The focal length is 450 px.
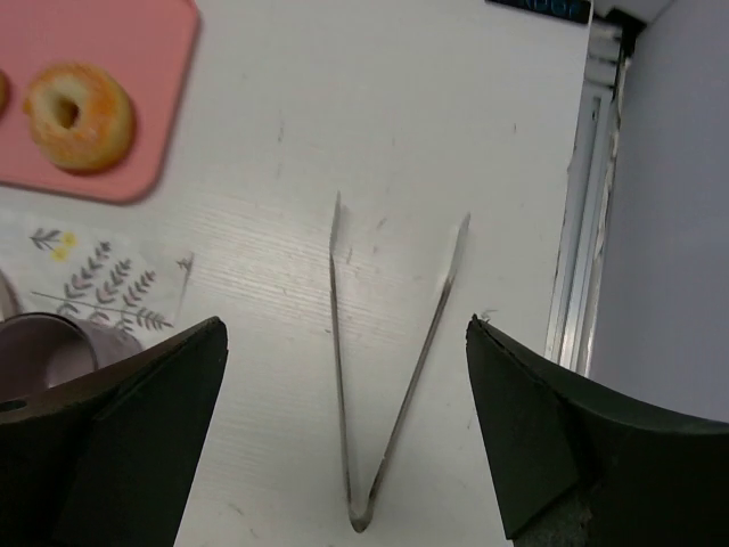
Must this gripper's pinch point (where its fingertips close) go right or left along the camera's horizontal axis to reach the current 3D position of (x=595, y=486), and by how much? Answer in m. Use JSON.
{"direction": "right", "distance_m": 0.042}

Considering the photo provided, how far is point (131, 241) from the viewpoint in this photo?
0.392 meters

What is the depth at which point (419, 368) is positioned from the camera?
38.6 centimetres

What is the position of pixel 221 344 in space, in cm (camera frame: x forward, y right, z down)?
(14.6, -4.7, 2.1)

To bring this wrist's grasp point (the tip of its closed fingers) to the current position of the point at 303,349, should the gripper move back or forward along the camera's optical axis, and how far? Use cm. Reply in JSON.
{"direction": "forward", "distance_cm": 23.5}

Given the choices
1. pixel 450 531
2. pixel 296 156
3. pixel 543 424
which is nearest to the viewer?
pixel 543 424

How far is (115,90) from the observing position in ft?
1.257

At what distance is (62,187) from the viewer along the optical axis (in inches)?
15.42

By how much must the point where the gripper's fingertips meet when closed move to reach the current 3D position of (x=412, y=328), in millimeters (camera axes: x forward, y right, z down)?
(244, 49, 26)

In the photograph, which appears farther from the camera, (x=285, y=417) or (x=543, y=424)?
(x=285, y=417)

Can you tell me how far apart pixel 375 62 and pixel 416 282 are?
0.221m

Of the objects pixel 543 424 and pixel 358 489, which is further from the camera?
pixel 358 489

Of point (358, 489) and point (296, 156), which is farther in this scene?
point (296, 156)

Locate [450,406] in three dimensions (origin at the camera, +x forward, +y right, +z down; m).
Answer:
(0.384, 0.074, 0.108)

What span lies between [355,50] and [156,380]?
42.0 centimetres

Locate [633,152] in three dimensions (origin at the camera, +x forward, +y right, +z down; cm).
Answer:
(44.5, 27.1, -12.9)

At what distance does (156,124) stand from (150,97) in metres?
0.029

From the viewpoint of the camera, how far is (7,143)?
0.398 metres

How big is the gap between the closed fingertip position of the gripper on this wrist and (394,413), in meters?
0.252

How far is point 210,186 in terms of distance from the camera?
405 millimetres

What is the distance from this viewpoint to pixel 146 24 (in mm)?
424

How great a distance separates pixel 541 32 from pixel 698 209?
0.794 feet

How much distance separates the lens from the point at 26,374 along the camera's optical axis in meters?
0.337

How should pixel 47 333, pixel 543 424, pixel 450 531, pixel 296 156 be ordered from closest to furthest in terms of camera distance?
pixel 543 424
pixel 47 333
pixel 450 531
pixel 296 156

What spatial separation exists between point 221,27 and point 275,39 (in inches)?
2.09

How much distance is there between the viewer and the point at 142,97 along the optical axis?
0.412 meters

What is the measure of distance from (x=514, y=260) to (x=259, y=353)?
244 mm
